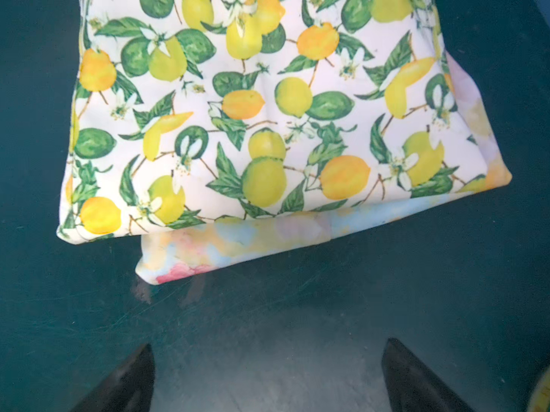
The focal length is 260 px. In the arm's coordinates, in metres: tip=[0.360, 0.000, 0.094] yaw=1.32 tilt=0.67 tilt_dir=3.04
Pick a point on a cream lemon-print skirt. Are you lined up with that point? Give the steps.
Cream lemon-print skirt: at (252, 118)
Going straight down, the gripper lands at: (281, 325)
Gap right in the picture ~ -0.012 m
Gap up in the picture ~ 0.107 m
Picture right, in the arm's axes = (cos(yaw), sin(yaw)) = (cos(1.32), sin(1.32)) = (0.248, 0.969)
Picture up, in the arm's axes = (-sin(yaw), cos(yaw)) = (-0.969, 0.248)
Move = gap right * picture right + gap up * picture up = -0.012 * (0.248, 0.969) + 0.107 * (-0.969, 0.248) = (-0.107, 0.015) m
New position = tip + move = (0.360, 0.000) + (-0.107, 0.015) = (0.253, 0.015) m
Length of the move = sqrt((-0.107)**2 + 0.015**2) = 0.108 m
Lined up (within 0.02 m)? 0.108 >= 0.02, so no
